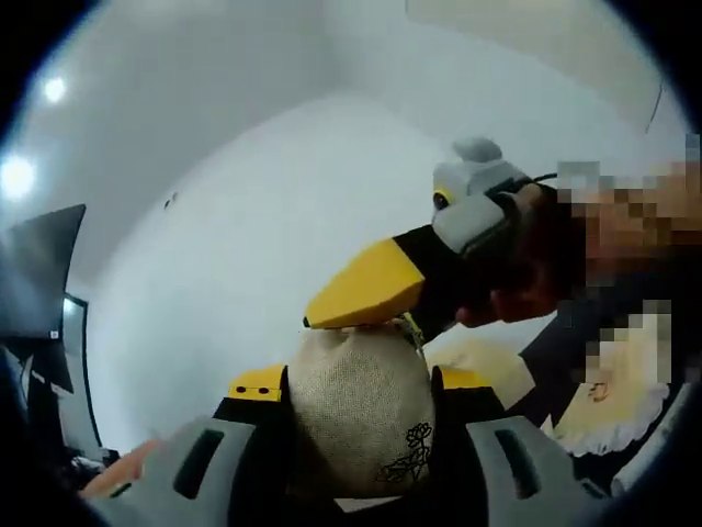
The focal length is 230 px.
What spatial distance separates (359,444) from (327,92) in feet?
5.346

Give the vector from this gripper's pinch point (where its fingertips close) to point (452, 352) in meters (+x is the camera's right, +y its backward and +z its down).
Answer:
(0.232, -0.366, 0.160)

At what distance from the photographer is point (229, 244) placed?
0.833 metres

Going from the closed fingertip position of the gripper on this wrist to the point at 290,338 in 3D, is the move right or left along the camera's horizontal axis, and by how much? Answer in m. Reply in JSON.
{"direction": "left", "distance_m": 0.187}

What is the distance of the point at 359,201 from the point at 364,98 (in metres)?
0.756

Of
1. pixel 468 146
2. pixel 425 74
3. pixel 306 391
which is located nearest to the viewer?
pixel 306 391

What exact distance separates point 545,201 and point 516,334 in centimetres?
56.2

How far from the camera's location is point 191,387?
2.046ft

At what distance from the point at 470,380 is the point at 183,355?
99.6 cm

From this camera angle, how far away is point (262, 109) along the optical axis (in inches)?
44.41

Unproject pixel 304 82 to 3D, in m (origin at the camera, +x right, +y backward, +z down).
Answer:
(-0.313, -1.077, -1.103)

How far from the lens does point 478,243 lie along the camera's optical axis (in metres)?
0.088

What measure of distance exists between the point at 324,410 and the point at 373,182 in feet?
2.626

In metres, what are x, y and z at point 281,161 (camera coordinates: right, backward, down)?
(-0.344, -0.967, -0.473)

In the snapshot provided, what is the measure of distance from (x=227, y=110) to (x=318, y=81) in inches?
23.15

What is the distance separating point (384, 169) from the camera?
0.810 metres

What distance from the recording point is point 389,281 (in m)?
0.089

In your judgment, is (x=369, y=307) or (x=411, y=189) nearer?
(x=369, y=307)

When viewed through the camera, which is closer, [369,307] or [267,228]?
[369,307]

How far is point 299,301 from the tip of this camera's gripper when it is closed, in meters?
0.574

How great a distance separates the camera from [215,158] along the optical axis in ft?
3.858

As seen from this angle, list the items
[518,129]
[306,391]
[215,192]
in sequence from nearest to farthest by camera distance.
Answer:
[306,391] < [518,129] < [215,192]

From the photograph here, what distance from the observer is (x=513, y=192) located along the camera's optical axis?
122 millimetres

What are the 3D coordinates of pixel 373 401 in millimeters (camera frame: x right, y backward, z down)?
(6, -74, 50)

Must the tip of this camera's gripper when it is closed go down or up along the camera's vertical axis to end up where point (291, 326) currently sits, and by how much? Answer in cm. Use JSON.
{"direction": "down", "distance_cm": 13.2}

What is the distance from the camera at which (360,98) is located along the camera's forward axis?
42.83 inches
